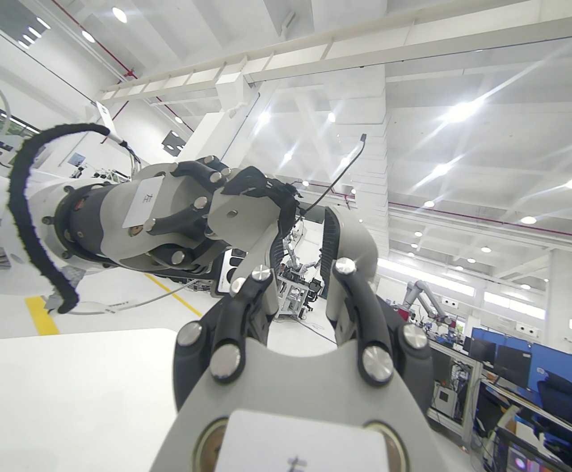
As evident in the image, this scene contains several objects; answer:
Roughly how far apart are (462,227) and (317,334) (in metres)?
4.62

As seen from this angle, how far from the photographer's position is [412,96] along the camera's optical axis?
3695 mm

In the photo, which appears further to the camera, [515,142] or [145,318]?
[515,142]

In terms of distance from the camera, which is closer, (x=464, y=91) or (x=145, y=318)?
(x=145, y=318)

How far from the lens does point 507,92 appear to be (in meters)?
3.14

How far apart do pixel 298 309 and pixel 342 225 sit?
5.00 m

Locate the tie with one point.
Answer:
(329, 189)

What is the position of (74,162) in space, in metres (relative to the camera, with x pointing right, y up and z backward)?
(-5.703, 1.458, -4.962)

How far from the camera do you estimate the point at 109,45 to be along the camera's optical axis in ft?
17.00

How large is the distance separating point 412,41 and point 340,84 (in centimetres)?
140.9

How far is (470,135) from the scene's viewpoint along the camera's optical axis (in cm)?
380.5

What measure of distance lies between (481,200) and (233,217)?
6.29 metres

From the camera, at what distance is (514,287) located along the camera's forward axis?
17.879ft

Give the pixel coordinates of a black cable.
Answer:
(27, 216)

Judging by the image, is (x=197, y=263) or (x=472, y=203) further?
(x=472, y=203)

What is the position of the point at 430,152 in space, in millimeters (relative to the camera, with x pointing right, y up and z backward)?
(2793, 1508, -4358)

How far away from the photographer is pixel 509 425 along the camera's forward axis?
2.07 m

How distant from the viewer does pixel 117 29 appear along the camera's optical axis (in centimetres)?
458.8

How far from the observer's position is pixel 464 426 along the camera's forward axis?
7.318ft
